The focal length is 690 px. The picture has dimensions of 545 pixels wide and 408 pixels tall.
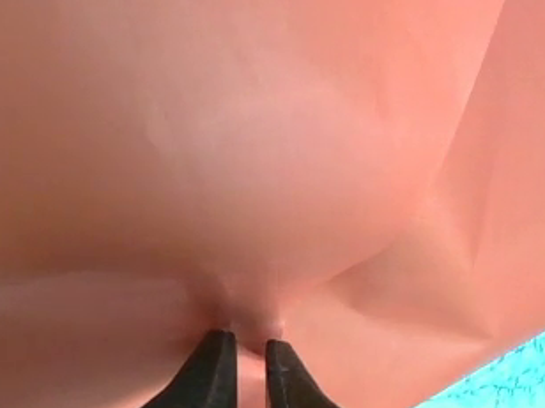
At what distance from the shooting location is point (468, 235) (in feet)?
0.509

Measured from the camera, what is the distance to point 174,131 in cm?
11.4

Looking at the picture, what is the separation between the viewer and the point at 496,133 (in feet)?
0.490

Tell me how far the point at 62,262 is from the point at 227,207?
3.0 centimetres

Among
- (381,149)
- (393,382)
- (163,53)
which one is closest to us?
(163,53)

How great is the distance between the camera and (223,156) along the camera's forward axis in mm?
120

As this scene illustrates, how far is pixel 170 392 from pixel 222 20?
0.059 meters

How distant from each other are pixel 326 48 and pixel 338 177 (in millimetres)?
25

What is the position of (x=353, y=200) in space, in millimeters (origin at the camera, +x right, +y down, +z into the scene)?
(16, -1, 138)

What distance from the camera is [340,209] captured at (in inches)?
5.39

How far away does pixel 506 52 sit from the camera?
144 millimetres

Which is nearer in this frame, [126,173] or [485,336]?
[126,173]

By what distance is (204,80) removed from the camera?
4.46 inches

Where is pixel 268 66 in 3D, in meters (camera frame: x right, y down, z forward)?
(-0.001, -0.023, 0.119)

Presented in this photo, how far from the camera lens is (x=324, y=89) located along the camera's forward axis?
0.413ft

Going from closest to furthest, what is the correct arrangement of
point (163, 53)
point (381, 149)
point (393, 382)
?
1. point (163, 53)
2. point (381, 149)
3. point (393, 382)

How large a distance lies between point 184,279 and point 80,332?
22 millimetres

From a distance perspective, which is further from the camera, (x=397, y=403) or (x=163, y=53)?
(x=397, y=403)

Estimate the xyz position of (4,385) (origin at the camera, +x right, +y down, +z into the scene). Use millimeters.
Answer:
(-49, 33, 121)

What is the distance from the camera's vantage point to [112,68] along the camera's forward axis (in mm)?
106

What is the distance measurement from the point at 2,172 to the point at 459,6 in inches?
3.42

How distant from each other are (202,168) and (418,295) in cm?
6.3
